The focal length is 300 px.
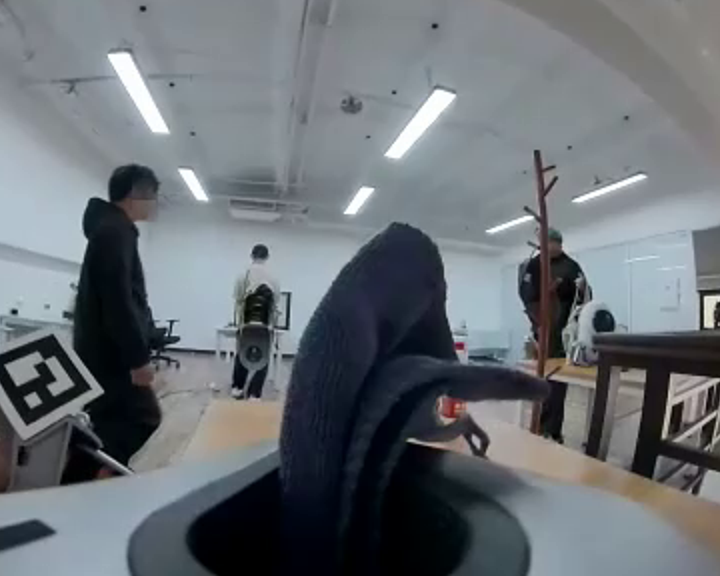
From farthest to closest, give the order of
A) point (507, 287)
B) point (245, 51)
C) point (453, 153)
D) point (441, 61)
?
point (507, 287), point (453, 153), point (441, 61), point (245, 51)

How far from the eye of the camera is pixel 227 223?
5256mm

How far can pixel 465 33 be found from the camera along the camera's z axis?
240.3 centimetres

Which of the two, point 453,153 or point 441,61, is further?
point 453,153

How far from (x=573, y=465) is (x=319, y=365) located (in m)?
0.704

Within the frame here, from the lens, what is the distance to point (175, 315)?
4.677m

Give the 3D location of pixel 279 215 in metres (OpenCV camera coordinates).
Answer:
(-1.495, -1.372, 5.444)

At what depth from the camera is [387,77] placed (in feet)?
9.995

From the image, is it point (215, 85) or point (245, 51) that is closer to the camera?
point (245, 51)

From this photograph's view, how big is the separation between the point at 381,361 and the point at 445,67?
3.817 meters

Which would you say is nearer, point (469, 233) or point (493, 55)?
point (493, 55)

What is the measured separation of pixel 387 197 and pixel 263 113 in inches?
127.42

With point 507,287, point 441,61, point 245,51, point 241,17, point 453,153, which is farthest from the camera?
point 507,287

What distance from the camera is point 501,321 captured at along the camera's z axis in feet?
20.495

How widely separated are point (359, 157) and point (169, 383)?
4.319m

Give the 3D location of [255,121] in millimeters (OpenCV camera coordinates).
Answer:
(-1323, -2182, 3508)

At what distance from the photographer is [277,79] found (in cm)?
283.1

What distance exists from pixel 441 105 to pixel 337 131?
202.3cm

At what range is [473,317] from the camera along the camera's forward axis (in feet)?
20.471

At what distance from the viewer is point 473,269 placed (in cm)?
639.2

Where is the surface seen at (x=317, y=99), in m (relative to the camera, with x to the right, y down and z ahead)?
(-0.485, -2.309, 3.336)

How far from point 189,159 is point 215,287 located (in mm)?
2214

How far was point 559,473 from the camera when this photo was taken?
48.1 cm
